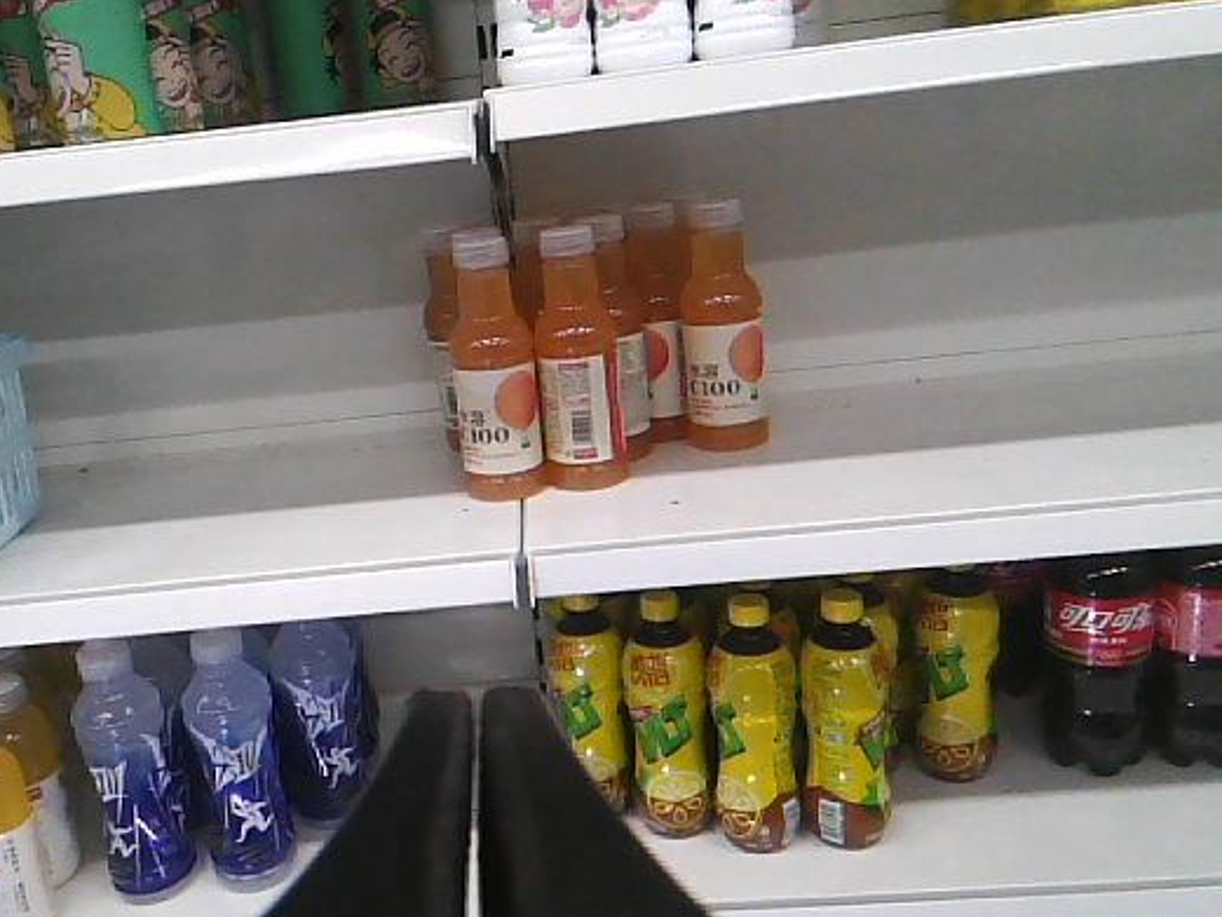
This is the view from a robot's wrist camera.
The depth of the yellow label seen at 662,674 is 90.1 cm.
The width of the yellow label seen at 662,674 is 5.4 cm.
